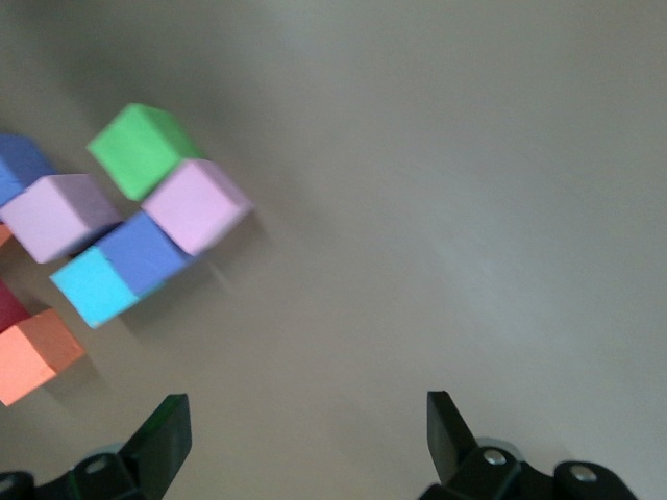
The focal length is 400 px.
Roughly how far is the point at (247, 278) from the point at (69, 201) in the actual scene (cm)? About 17.7 cm.
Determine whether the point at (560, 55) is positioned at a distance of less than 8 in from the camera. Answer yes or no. No.
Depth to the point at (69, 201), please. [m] Its depth is about 0.357 m.
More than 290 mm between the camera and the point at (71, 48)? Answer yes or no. Yes.
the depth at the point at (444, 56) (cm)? Depth: 37.7 cm.
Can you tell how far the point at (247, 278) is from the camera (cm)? I'd estimate 42.7 cm.
